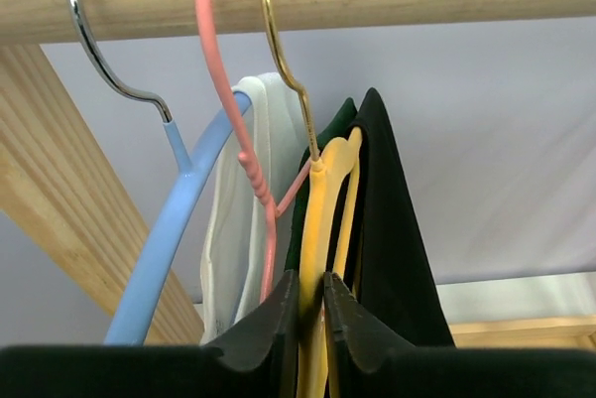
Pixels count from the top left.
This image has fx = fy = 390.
Taking the white garment at (233, 238) as reference, the rail at (397, 9) appears on the right side in the photo.
Distance to the camera of the rail at (397, 9), compared with the white garment at (233, 238): closer.
In image terms, the vertical direction the rail at (397, 9) must move to reach the white garment at (233, 238) is down.
